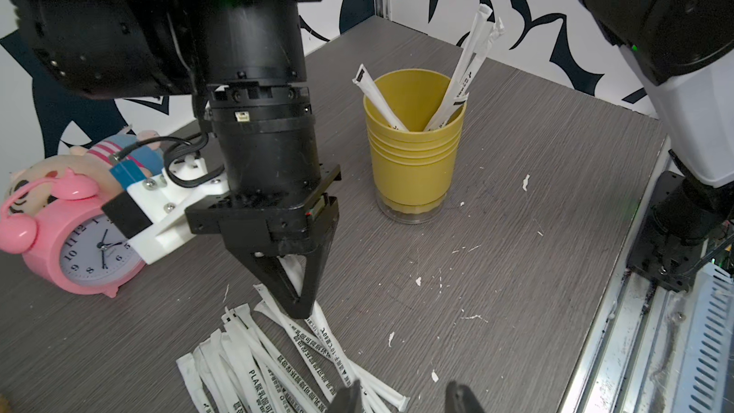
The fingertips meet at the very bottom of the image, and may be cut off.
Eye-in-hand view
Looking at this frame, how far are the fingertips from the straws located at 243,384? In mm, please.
I'd put it at 288 mm.
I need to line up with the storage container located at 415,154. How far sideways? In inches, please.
Around 0.8 in to the right.
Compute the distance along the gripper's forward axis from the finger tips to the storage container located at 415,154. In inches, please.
11.0 in ahead.
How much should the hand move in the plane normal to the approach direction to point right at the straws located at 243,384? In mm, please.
You'd move 158 mm to the left and 187 mm down.
